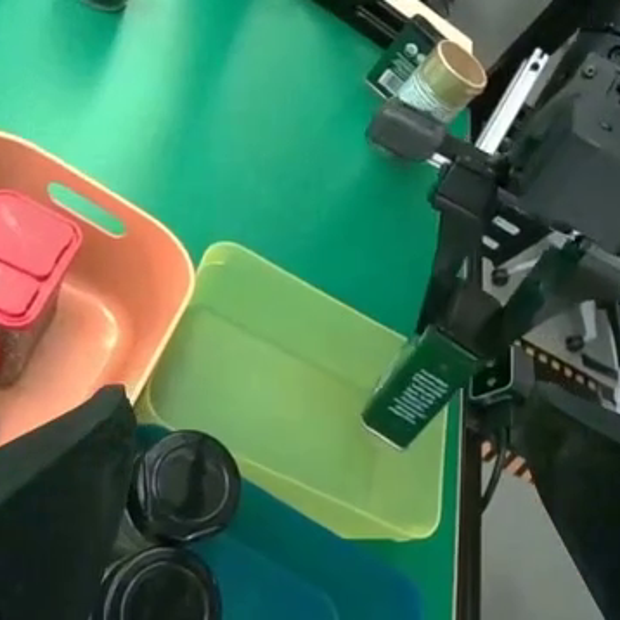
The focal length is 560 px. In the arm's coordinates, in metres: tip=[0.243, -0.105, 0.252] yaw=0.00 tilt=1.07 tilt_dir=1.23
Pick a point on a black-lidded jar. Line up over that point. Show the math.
Black-lidded jar: at (158, 587)
Where the gripper would land: (49, 596)
Gap right in the picture ≈ 0.016 m
Gap up in the picture ≈ -0.011 m
Picture right, in the arm's axes = (cos(yaw), sin(yaw)) = (cos(0.00), sin(0.00)) = (1.000, 0.000)
Picture up, in the arm's axes = (-sin(yaw), cos(yaw)) = (0.000, 1.000)
Move = gap right · picture right + gap up · picture up = 0.016 · (1.000, 0.000) + (-0.011) · (0.000, 1.000) = (0.016, -0.011) m
Target = tip + move = (0.243, -0.105) + (0.016, -0.011) = (0.259, -0.116) m
Distance to move = √(0.016² + (-0.011)²) = 0.019 m
Lined up before moving (within 0.02 m)? 0.019 < 0.02, so yes
